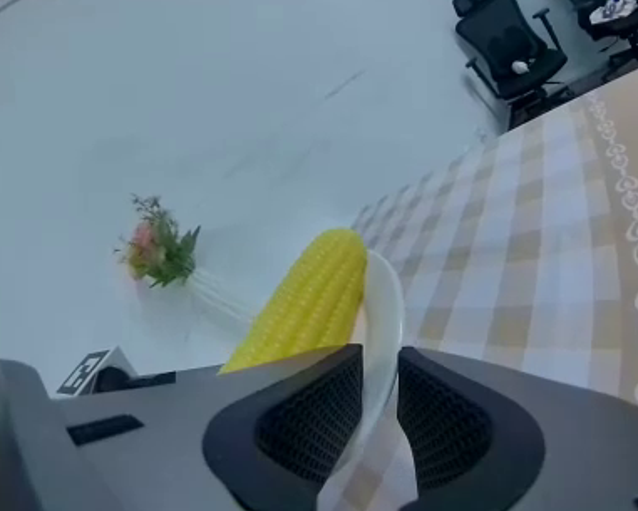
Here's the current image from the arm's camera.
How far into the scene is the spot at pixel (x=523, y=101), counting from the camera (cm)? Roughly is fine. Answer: 145 cm
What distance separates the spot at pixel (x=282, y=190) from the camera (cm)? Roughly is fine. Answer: 72 cm
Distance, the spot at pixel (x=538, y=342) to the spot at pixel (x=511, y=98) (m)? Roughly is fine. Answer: 1.74 m
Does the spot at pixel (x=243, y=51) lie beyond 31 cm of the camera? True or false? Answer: true
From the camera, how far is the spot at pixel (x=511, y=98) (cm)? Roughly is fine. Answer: 106 cm
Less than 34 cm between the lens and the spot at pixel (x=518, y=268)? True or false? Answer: true
